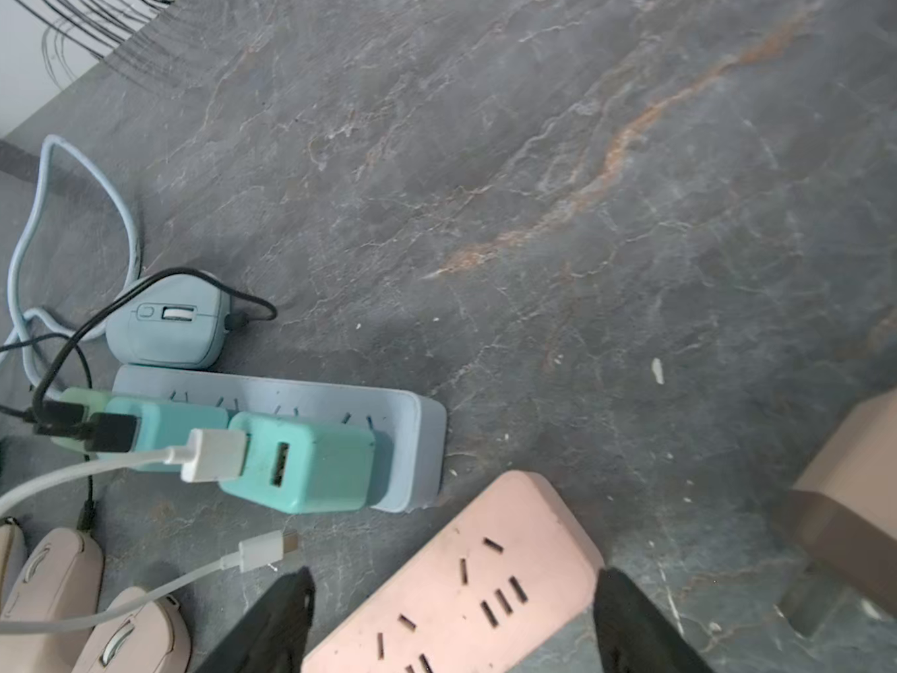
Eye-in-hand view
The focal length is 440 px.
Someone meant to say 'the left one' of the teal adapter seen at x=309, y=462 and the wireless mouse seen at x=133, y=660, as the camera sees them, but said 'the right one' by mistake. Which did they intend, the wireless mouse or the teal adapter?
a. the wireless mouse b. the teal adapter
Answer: a. the wireless mouse
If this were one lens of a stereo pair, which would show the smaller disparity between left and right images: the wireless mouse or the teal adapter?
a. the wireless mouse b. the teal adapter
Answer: a. the wireless mouse
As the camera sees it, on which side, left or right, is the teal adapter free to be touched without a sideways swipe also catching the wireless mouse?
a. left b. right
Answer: b. right
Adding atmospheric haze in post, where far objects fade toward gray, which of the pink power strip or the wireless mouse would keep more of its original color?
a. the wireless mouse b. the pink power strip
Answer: b. the pink power strip
